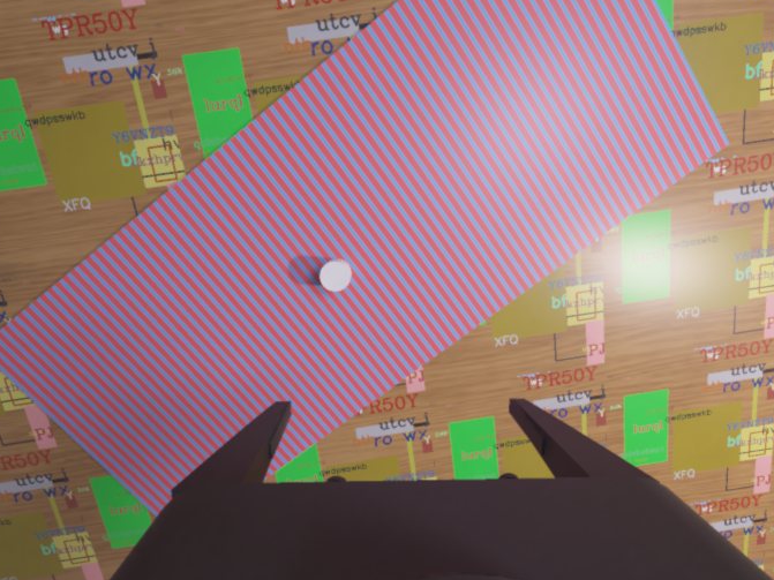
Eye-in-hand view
How far the fingers are from the cap? (Unit: centimeters) Number only.
15.7
How far the fingers are from the spot at column 132, row 251? (Unit: centimeters) Number only.
26.4
How far the fingers are from the spot at column 167, row 231? (Unit: centimeters) Number only.
24.6
How far the fingers are from the spot at column 739, row 405? (Unit: centimeters) Number only.
39.7
